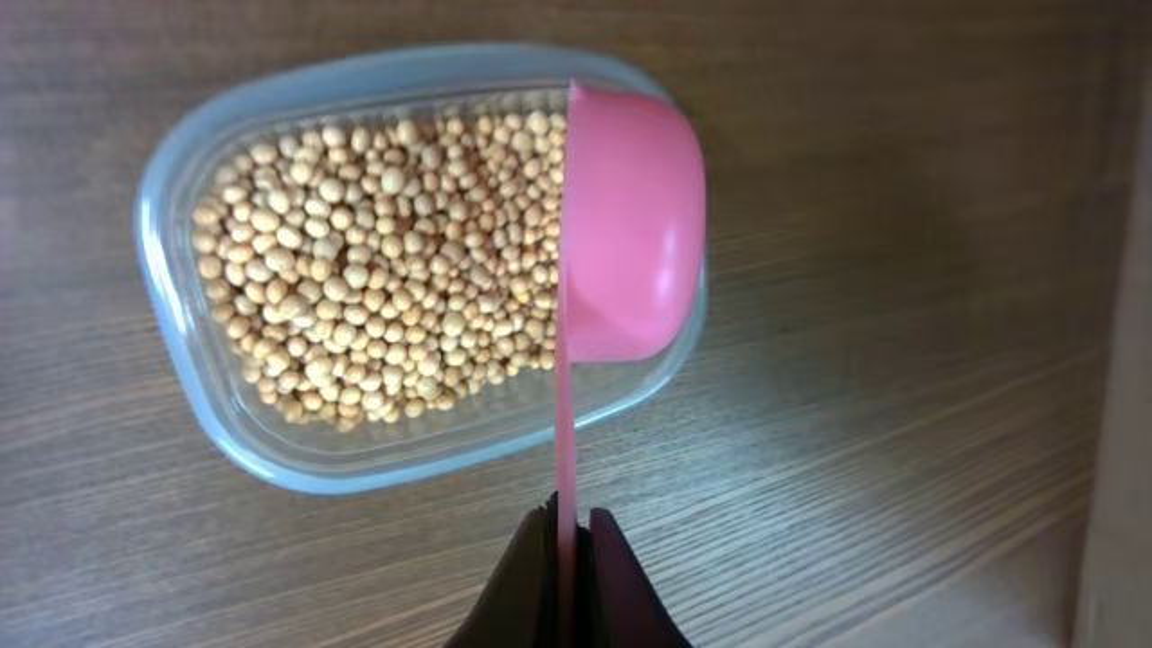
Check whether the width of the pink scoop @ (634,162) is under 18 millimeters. no
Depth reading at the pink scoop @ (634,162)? The camera is 134 millimeters from the pink scoop @ (634,162).
